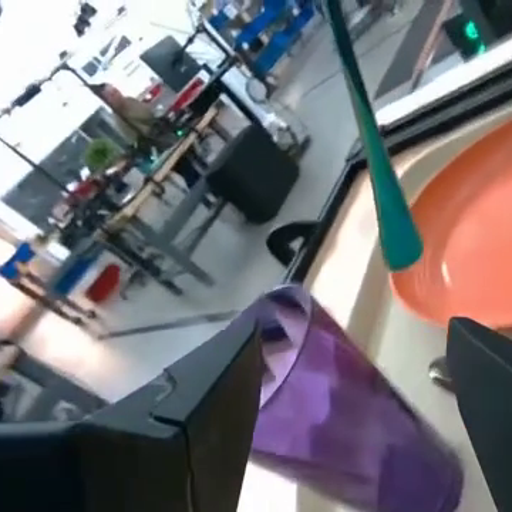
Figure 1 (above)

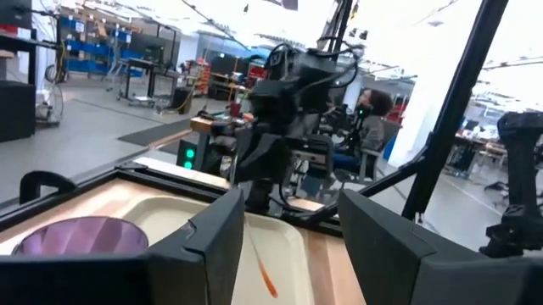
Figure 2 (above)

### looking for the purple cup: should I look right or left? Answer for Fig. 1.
right

